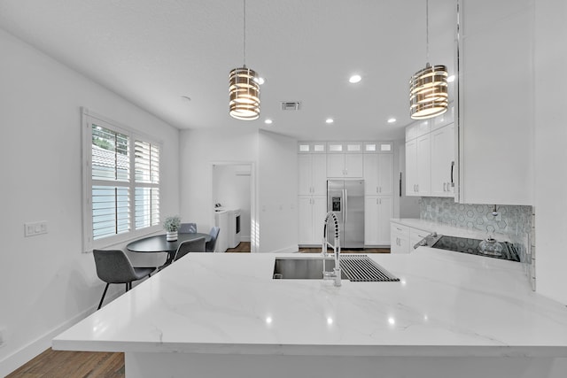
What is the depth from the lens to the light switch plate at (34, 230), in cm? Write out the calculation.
Edge pixels: (24, 230), (47, 228)
Real size across the line of sight ≈ 20.6 cm
Size in pixels = sqrt((47 - 24)^2 + (230 - 228)^2) = 23 px
Focal length ≈ 230 px
Depth = focal length * real size / size in pixels = 230 * 20.6 / 23 = 206.0 cm
